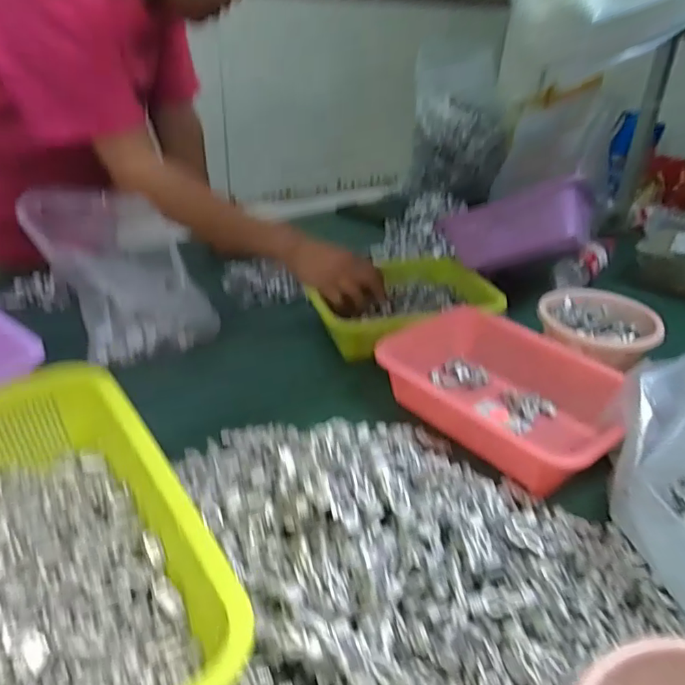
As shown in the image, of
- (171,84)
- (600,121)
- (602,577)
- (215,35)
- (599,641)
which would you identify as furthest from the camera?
(215,35)

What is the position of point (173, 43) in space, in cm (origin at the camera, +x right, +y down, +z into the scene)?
(-27.8, -49.2, 89.6)

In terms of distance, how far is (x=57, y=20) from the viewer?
66.1cm

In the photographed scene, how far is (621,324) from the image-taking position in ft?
2.357

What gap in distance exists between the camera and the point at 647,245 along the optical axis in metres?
1.039

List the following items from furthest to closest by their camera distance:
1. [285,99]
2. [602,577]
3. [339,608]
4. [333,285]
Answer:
1. [285,99]
2. [333,285]
3. [602,577]
4. [339,608]

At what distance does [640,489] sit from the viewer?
16.04 inches

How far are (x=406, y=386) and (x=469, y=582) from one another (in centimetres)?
26.4

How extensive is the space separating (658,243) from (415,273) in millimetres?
521

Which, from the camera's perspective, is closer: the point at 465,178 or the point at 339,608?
the point at 339,608

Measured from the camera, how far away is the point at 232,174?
2.068m

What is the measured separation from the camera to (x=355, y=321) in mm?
735

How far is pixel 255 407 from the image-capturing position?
0.681 meters

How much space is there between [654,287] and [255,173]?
1.552 meters

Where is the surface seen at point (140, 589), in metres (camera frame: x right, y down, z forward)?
(-0.119, 0.146, 0.321)

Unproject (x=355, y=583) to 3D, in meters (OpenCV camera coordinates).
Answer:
(0.009, 0.158, 0.358)

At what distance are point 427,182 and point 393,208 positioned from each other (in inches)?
5.31

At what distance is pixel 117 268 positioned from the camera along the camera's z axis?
764 millimetres

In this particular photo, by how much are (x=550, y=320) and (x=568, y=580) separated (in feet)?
1.146

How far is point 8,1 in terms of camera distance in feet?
2.158

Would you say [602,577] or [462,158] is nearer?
[602,577]

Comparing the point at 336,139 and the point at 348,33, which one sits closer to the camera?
the point at 348,33

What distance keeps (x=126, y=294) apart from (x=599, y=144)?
987 millimetres
